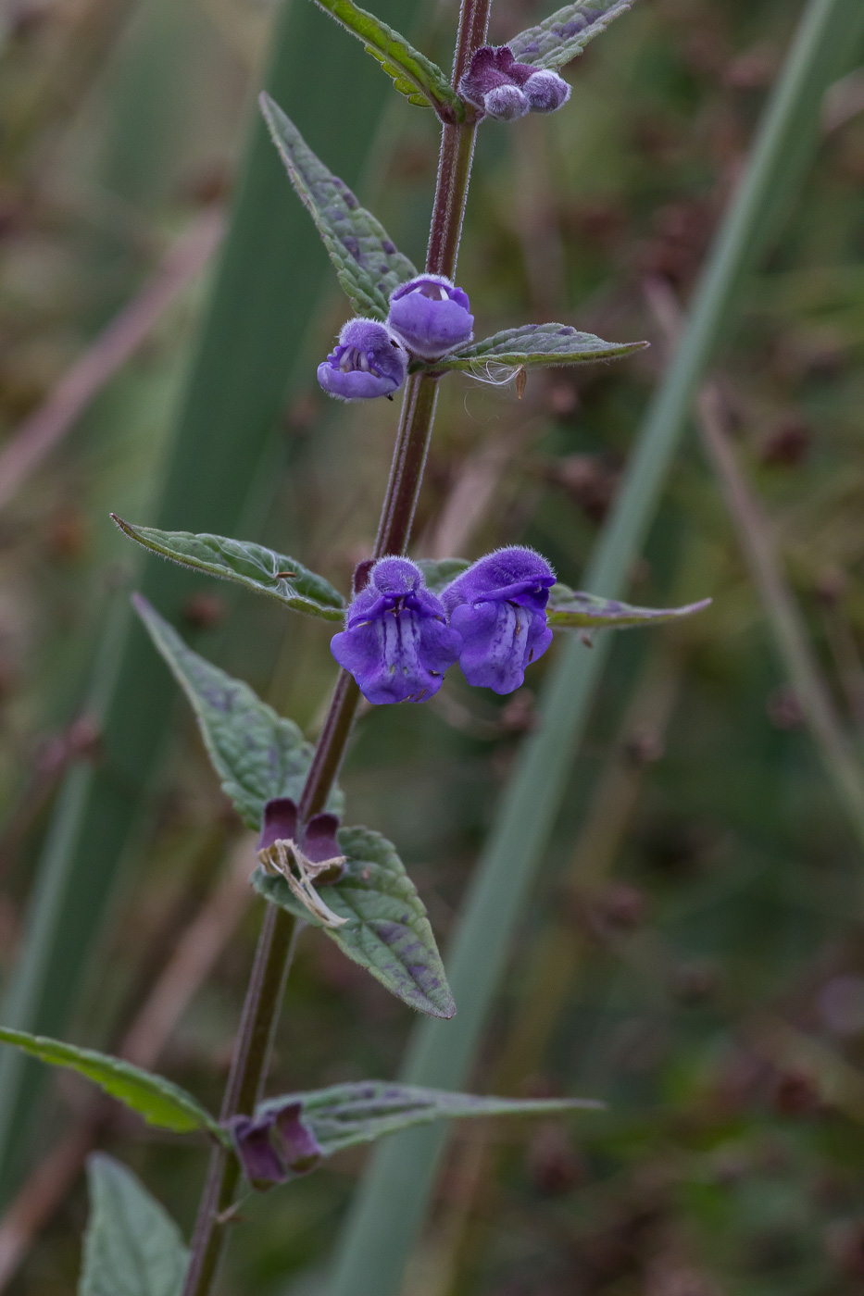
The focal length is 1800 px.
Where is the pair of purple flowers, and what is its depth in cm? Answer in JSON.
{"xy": [445, 626], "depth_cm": 11.1}
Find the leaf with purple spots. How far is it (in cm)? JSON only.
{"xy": [398, 1111], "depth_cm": 12.5}
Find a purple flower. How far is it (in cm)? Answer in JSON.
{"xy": [501, 616], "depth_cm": 11.2}
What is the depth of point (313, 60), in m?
0.157
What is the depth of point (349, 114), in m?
0.162
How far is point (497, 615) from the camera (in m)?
0.112
